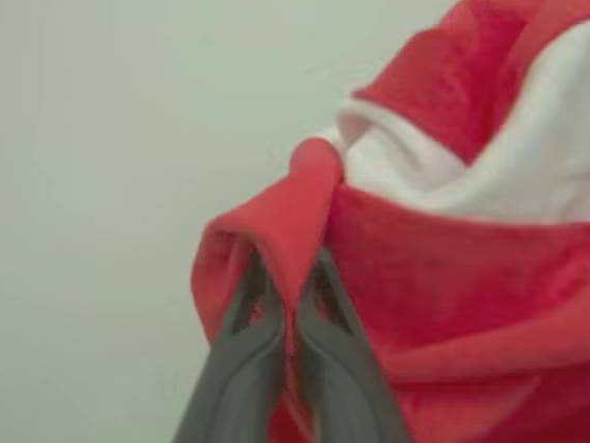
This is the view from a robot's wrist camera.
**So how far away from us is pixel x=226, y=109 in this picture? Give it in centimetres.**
~76.2 centimetres

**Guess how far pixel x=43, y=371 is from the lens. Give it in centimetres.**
~65.5 centimetres

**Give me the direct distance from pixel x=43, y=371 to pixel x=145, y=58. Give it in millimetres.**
~433 millimetres

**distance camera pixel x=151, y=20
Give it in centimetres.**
~66.8 centimetres

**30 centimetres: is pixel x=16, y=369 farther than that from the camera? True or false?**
true

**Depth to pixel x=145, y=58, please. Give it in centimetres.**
~67.4 centimetres

